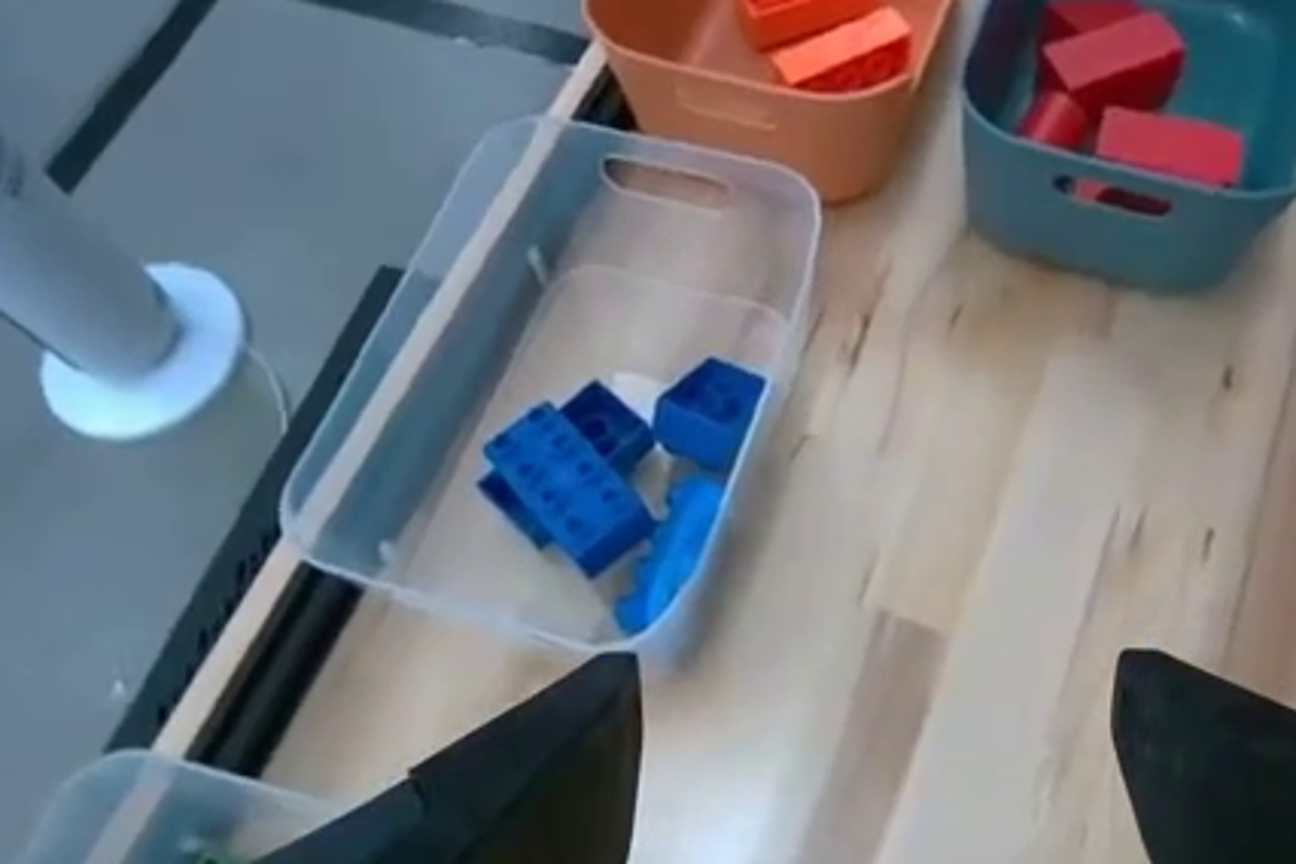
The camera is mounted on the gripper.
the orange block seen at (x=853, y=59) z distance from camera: 45.5 cm
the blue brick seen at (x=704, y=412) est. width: 3.6 cm
